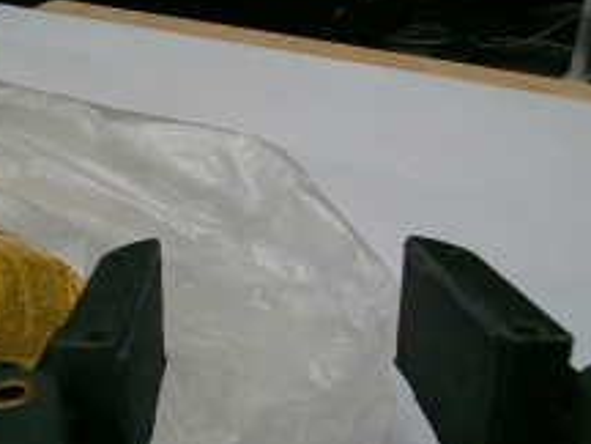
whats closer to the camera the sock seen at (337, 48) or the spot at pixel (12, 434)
No sock in view, so I can't say.
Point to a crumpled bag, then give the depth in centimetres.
(201, 275), 20 centimetres
